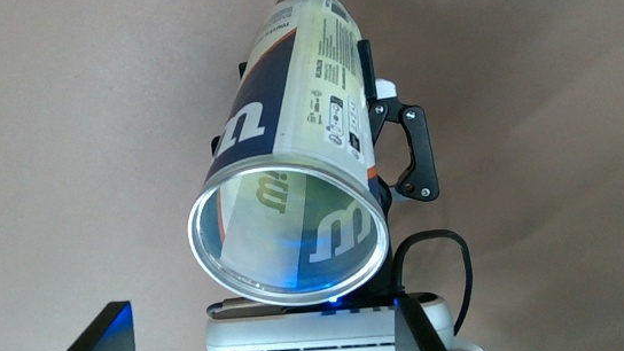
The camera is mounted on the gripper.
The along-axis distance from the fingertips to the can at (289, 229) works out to 44 mm.
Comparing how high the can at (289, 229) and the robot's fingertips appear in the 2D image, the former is higher.
